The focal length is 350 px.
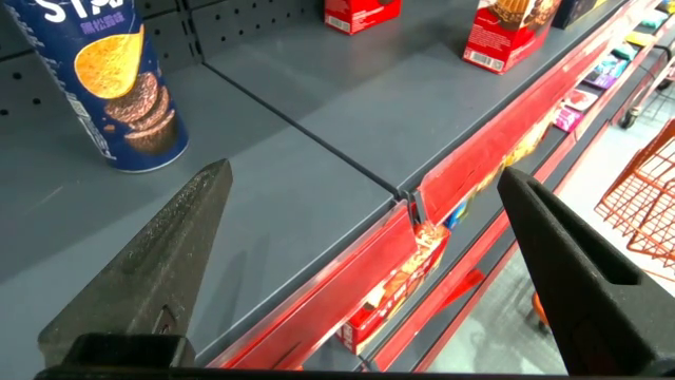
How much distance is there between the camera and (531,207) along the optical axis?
10.4cm

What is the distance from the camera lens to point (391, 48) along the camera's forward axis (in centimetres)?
38.5

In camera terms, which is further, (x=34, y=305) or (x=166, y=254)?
(x=34, y=305)

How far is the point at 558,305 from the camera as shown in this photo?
0.09m

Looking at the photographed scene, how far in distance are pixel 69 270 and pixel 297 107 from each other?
0.689 ft

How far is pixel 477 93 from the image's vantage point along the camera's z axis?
0.33m

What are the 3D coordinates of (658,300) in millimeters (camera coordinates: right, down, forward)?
(70, 23, 75)

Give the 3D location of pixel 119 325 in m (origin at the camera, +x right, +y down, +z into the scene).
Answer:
(-0.043, 0.026, 0.067)

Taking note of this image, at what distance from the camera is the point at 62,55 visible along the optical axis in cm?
20.1

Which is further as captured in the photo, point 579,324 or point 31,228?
point 31,228

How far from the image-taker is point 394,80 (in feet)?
1.11

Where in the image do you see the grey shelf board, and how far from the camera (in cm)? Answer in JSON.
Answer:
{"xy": [316, 126], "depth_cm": 29.7}

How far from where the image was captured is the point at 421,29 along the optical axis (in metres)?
0.42

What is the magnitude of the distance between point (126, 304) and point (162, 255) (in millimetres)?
15

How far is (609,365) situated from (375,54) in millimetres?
356

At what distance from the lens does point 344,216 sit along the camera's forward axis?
0.791ft
